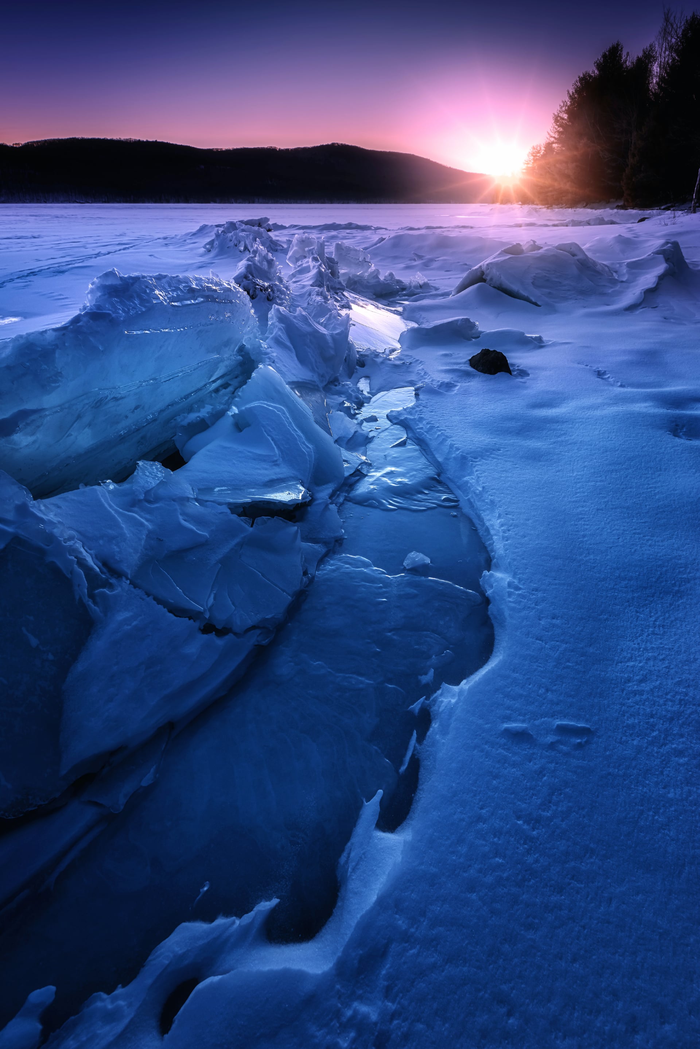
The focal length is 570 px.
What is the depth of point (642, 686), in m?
2.02
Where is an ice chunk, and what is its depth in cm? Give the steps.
Position in the image: (259, 450)
Endpoints: (163, 481), (326, 433)
Span in pixels = √((326 - 163)² + (481 - 433)²) = 170 px
Physical span ≈ 83.2 cm
Distance from the camera = focal length · physical span / span in pixels = 570 · 83.2 / 170 = 279.0 cm
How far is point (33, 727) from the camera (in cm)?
190.5
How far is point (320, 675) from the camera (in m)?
2.19
